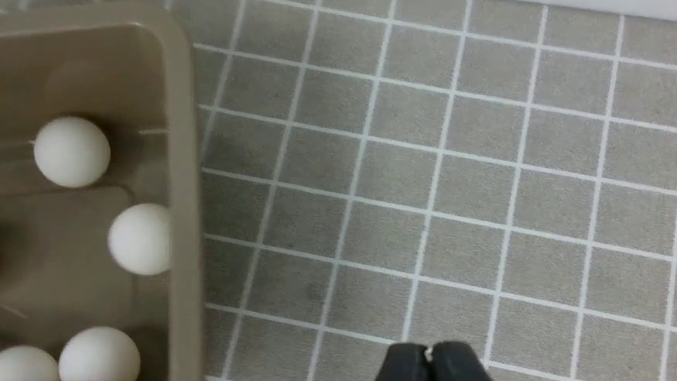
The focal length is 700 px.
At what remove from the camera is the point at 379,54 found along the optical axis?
18.14 inches

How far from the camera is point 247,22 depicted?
0.480 m

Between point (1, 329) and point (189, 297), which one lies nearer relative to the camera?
point (189, 297)

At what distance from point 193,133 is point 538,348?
224mm

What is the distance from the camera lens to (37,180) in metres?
0.459

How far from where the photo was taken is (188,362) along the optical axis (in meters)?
0.322

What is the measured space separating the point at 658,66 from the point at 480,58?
0.113 metres

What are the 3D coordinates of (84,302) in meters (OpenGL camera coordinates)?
(-0.150, -0.067, -0.433)

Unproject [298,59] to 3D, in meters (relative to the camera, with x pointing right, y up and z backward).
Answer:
(-0.026, 0.086, -0.467)

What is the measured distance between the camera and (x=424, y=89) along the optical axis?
45.0 cm

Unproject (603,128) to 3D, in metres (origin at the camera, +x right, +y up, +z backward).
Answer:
(0.165, 0.039, -0.427)

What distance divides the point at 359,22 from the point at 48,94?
193 millimetres

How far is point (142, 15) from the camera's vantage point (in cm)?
36.5

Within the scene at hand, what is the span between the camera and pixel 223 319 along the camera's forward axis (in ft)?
1.382

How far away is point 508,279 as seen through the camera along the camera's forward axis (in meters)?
0.407

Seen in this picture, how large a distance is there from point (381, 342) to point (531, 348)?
0.285ft

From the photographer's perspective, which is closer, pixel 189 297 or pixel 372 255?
pixel 189 297

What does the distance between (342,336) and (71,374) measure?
0.483ft

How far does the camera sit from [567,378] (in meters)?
0.386

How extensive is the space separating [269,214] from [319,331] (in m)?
0.079

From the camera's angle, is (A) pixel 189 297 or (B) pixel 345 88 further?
(B) pixel 345 88
